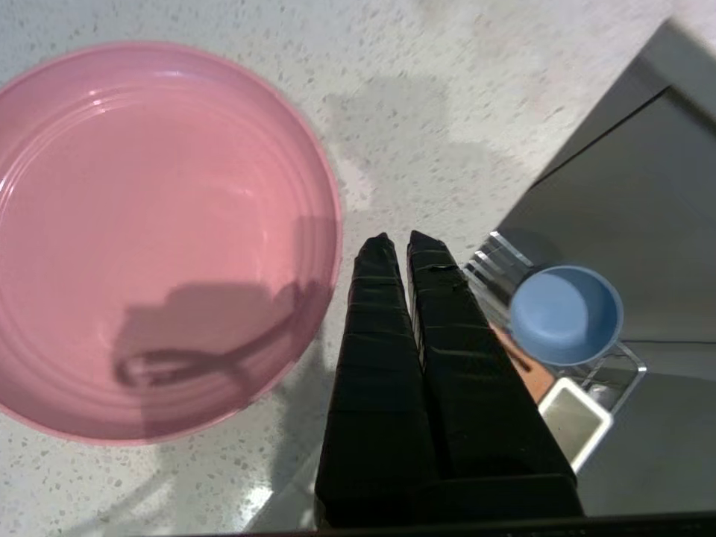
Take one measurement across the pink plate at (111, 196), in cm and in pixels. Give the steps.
Physical span ≈ 20.2 cm
Opposite edges: (62, 57), (194, 430)
Apparent span = √((194 − 62)² + (430 − 57)²) = 396 px
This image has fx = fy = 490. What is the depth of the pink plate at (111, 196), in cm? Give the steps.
Depth = focal length × physical span / apparent span = 490 × 20.2 / 396 = 25.0 cm
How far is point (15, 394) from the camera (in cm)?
23.3
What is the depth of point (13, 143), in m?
0.252
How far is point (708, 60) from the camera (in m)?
0.314
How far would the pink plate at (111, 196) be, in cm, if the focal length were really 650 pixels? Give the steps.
Depth = focal length × physical span / apparent span = 650 × 20.2 / 396 = 33.2 cm
